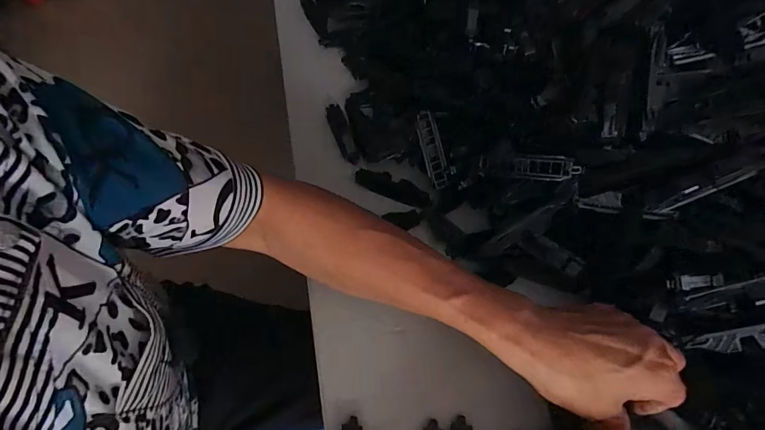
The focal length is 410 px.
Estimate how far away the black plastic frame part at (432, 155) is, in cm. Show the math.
Opposite edges: (422, 110), (443, 188)
Real size ≈ 7.6 cm
Apparent size = √((443 - 422)² + (188 - 110)²) = 81 px
Depth = focal length · real size / apparent size = 410 · 7.6 / 81 = 38.5 cm
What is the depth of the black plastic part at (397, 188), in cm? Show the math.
Opposite edges: (354, 172), (431, 202)
Real size ≈ 8.2 cm
Apparent size = √((431 - 354)² + (202 - 172)²) = 83 px
Depth = focal length · real size / apparent size = 410 · 8.2 / 83 = 40.5 cm
